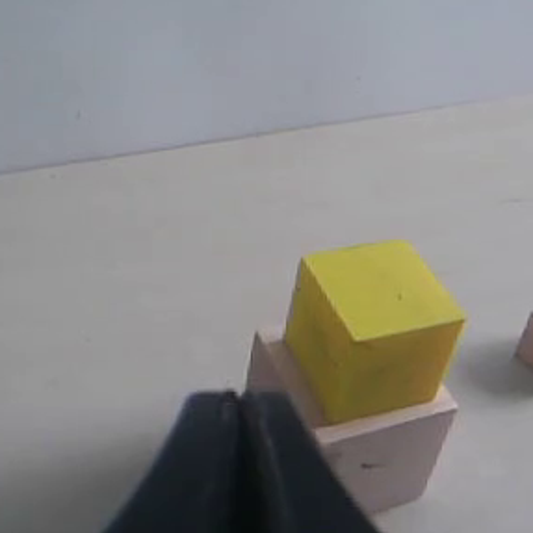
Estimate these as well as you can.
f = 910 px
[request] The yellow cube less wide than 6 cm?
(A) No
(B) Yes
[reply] (A) No
